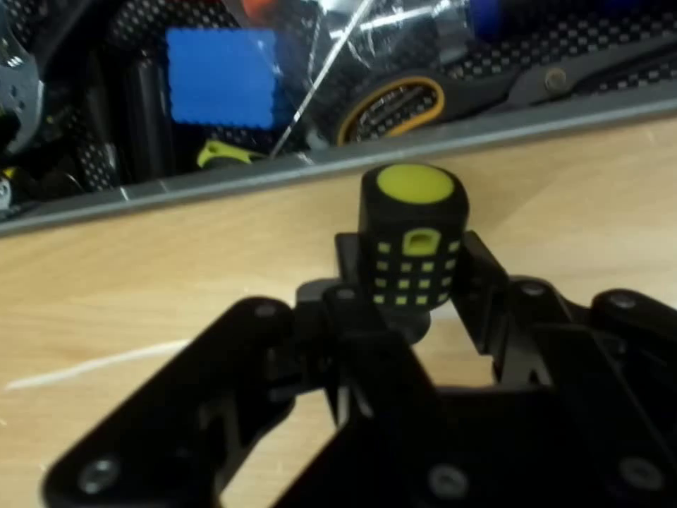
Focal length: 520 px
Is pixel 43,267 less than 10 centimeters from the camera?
Nope.
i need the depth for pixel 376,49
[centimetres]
Approx. 22.4 centimeters.
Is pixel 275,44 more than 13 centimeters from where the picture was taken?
Yep.
